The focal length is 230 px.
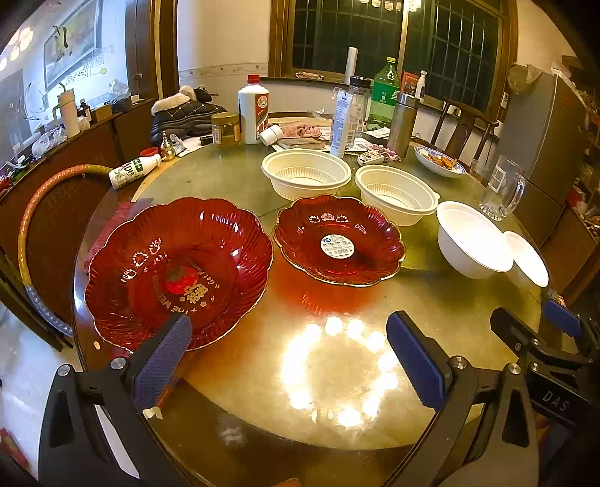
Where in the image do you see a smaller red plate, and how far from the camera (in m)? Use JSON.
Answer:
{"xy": [339, 239], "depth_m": 0.300}

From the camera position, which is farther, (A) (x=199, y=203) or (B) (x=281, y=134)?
(B) (x=281, y=134)

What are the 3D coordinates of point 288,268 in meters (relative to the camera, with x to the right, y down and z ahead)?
(0.000, 0.031, 0.308)

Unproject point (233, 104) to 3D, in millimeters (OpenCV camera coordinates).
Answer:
(-448, -1139, 1586)

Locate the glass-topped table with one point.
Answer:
(337, 375)

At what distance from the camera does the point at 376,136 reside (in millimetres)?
654

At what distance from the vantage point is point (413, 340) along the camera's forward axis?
0.080m

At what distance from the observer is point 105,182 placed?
90.5 cm

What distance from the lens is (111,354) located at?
193 millimetres

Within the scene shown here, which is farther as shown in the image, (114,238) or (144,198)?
(144,198)

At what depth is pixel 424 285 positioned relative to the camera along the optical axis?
0.294 meters

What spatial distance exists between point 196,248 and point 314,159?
0.897 feet

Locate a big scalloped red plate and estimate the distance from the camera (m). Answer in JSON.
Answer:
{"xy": [176, 269], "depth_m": 0.247}

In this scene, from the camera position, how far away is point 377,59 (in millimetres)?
1218

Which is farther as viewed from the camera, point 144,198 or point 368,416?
point 144,198

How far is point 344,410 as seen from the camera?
181 mm

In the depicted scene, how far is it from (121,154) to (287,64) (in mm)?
1335

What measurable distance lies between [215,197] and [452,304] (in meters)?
0.439

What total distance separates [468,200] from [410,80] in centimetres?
135.5

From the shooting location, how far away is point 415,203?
14.66 inches
